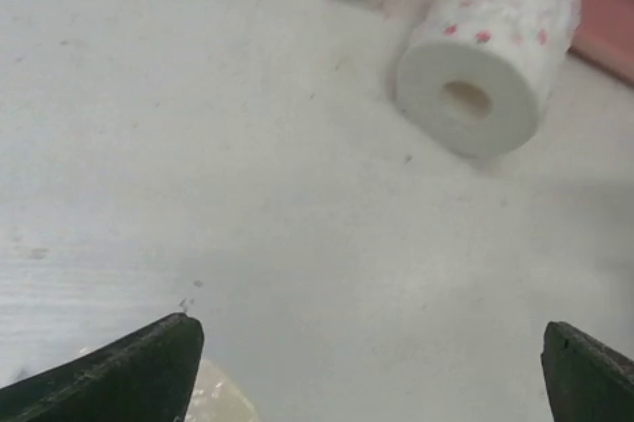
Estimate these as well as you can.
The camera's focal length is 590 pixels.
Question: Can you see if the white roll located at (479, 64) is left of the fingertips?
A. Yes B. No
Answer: B

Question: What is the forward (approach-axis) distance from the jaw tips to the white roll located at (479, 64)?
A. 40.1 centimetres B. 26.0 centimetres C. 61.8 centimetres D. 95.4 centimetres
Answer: B

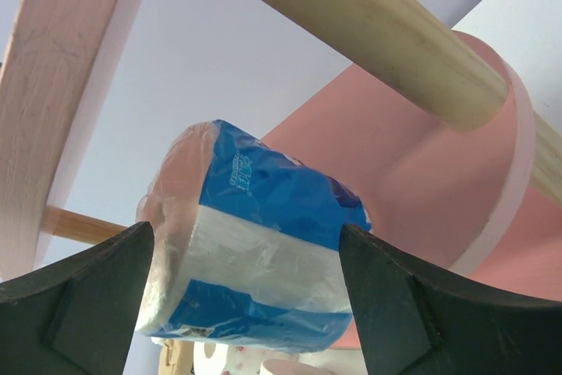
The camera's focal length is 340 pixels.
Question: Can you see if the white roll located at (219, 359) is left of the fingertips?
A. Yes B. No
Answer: A

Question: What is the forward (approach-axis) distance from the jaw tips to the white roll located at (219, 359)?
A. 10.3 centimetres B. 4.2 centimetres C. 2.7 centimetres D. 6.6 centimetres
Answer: C

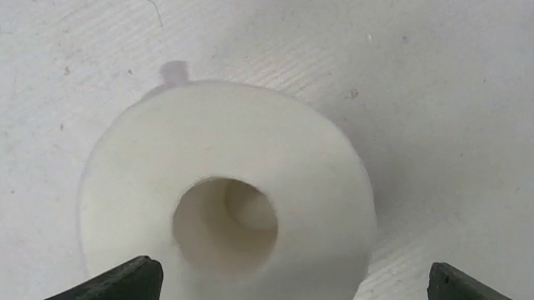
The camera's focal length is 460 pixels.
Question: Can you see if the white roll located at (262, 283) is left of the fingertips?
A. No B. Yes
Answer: B

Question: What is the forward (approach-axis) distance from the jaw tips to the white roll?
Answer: 0.8 centimetres

